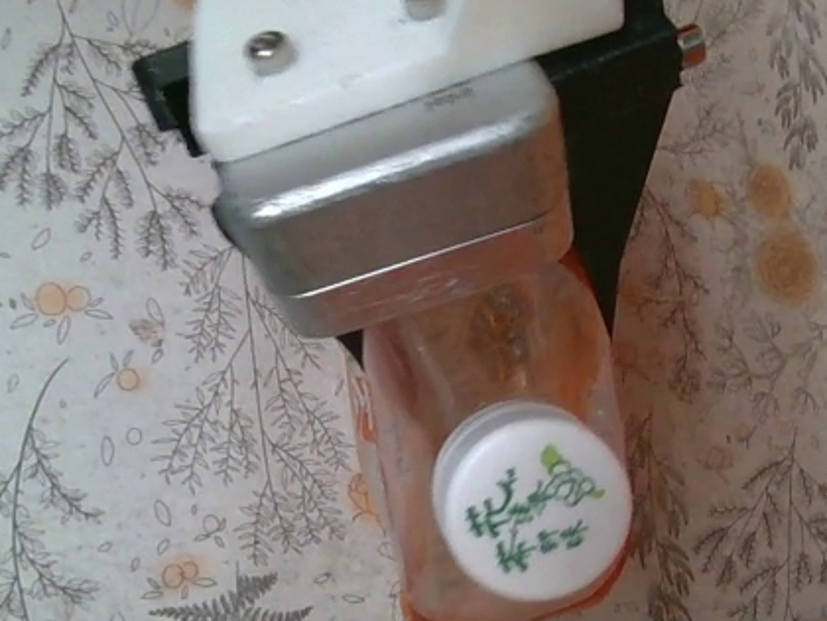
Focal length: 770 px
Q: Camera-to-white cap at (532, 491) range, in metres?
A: 0.116
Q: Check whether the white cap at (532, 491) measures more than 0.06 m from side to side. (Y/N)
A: N
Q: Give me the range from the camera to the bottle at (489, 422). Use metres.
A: 0.119
